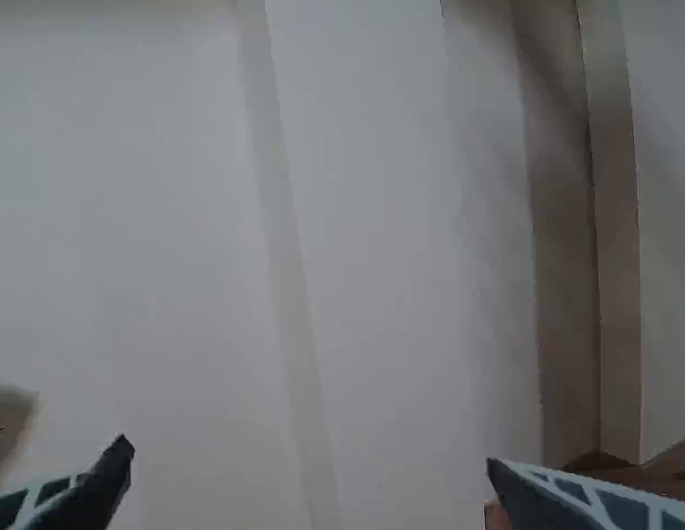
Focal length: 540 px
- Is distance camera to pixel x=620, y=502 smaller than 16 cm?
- yes
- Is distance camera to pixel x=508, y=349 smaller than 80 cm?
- no
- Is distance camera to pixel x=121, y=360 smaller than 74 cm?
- no
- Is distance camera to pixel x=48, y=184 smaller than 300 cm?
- yes
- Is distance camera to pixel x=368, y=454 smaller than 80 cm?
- no
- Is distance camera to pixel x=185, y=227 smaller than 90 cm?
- no
